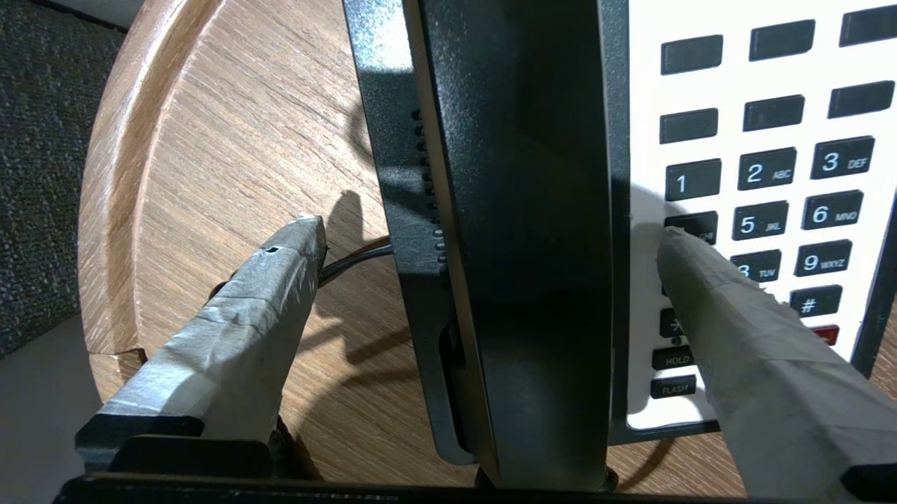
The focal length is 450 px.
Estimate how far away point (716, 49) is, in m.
0.116
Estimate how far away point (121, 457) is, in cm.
6.4
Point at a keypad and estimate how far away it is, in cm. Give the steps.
Pixel: (832, 208)
Endpoints: (805, 213), (860, 206)
Size in the image = √((860 − 805)² + (213 − 206)²) = 55 px
True size ≈ 1.5 cm
Depth = focal length × true size ÷ size in the image = 450 × 1.5 ÷ 55 = 12.3 cm
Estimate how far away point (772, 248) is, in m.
0.135
